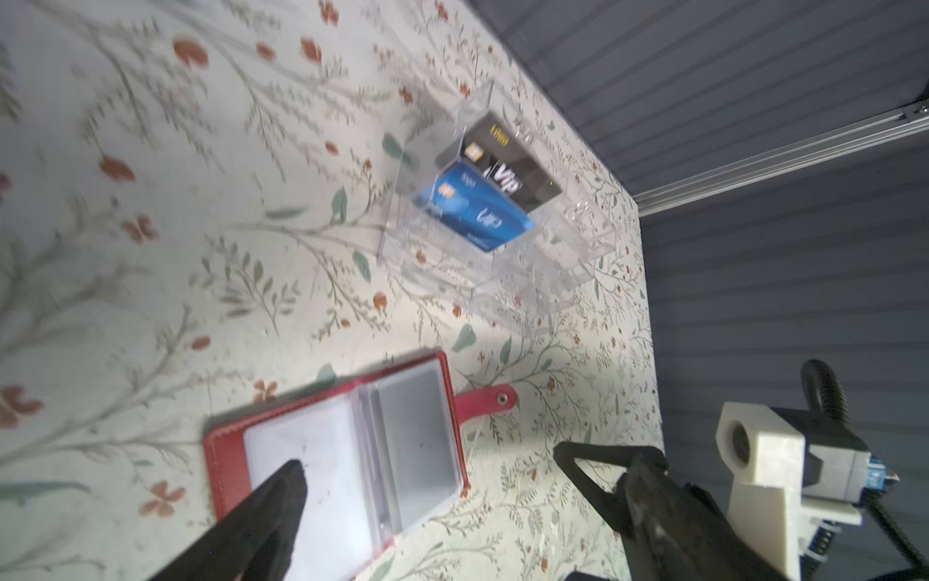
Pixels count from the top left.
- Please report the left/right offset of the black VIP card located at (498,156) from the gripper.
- Close to 2.4 cm to the right.
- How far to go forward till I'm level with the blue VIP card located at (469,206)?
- Roughly 17.9 cm.
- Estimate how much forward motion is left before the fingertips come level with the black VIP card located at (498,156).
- About 17.9 cm.
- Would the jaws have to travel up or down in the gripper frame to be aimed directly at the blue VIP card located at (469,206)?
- You'd move up.
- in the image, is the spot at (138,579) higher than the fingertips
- No.
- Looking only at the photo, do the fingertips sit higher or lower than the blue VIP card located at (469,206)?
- In the photo, the fingertips appear lower than the blue VIP card located at (469,206).
